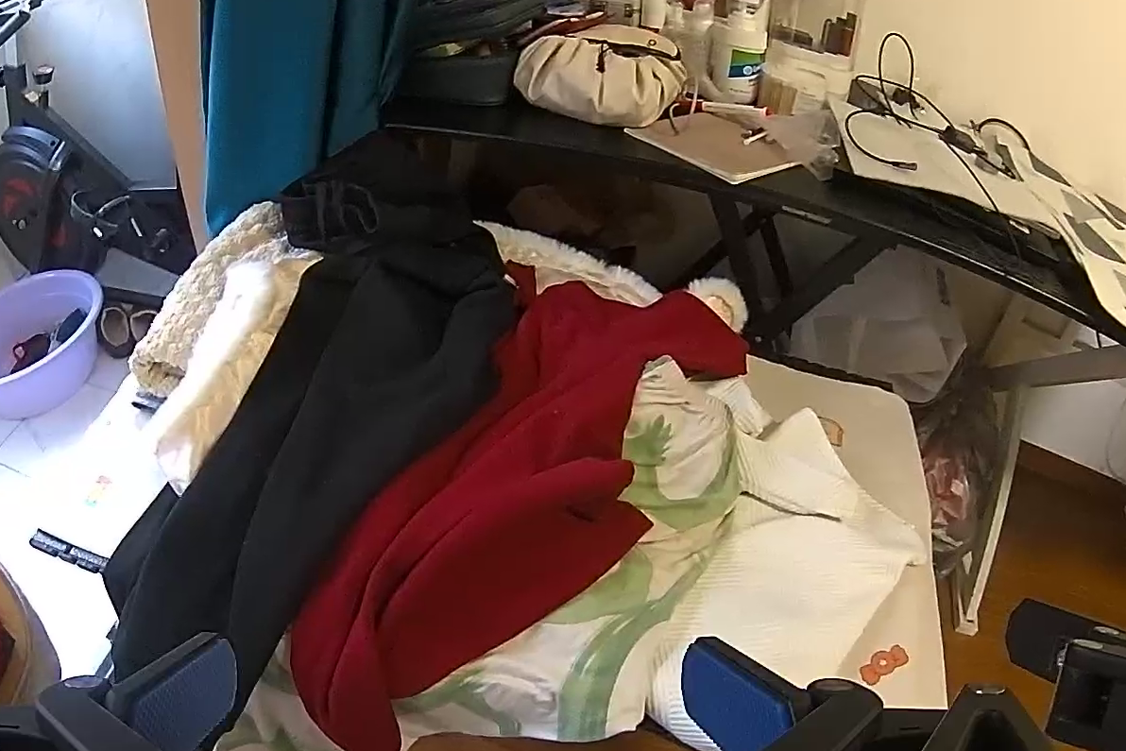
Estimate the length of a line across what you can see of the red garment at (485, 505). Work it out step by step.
Actual size: about 18.3 cm
Endpoints: (415, 462), (600, 576)
Apparent size = sqrt((600 - 415)^2 + (576 - 462)^2) = 217 px
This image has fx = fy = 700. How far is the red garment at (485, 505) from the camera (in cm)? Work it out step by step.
Distance from the camera = focal length * actual size / apparent size = 700 * 18.3 / 217 = 59.0 cm
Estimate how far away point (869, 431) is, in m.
0.742
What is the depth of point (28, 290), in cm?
149.9
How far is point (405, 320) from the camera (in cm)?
71.6
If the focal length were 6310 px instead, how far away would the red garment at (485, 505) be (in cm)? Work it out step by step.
Distance from the camera = focal length * actual size / apparent size = 6310 * 18.3 / 217 = 532.1 cm
